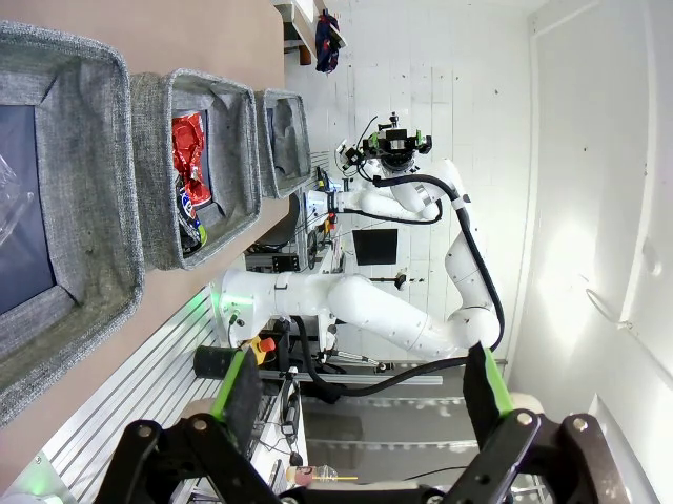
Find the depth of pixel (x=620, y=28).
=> 159.6 cm
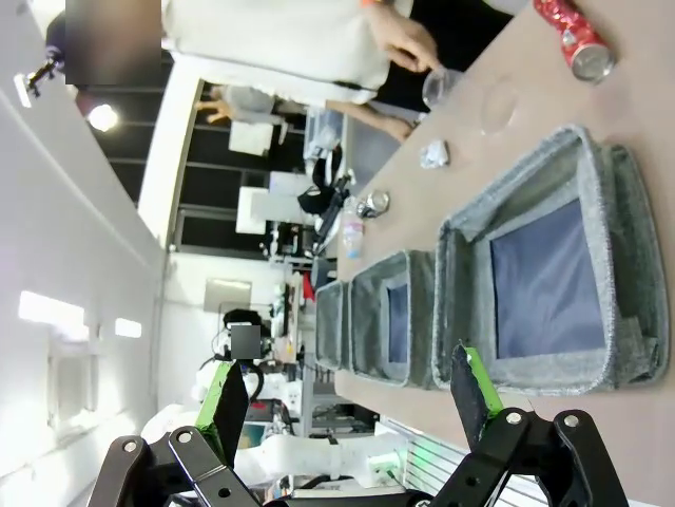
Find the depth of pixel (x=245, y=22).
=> 64.8 cm
